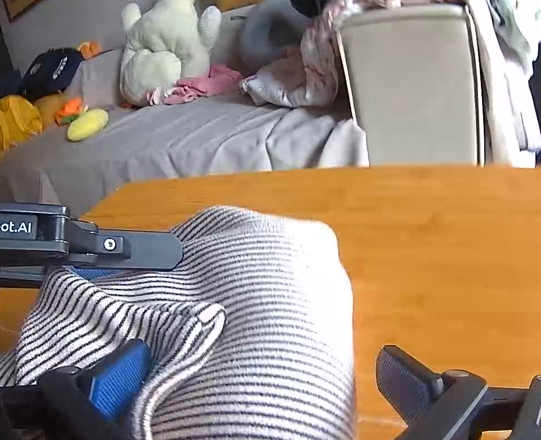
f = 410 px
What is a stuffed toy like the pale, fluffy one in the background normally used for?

It is normally used for cuddling, playing or decoration.

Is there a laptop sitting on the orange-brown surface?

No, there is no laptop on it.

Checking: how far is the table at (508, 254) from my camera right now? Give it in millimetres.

232

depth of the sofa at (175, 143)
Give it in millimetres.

989

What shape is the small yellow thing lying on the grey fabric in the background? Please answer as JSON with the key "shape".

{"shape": "oval"}

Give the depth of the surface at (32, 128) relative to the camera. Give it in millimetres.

1746

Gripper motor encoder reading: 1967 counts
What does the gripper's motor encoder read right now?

1967 counts

